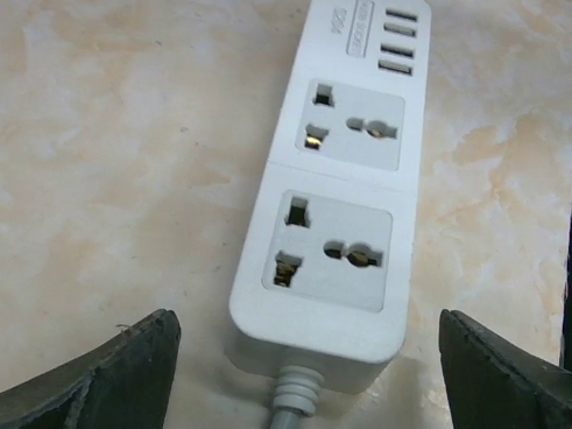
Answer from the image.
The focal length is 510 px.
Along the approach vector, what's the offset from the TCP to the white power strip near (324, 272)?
The white power strip near (324, 272) is 5 millimetres ahead.
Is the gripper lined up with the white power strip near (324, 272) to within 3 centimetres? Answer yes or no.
Yes.
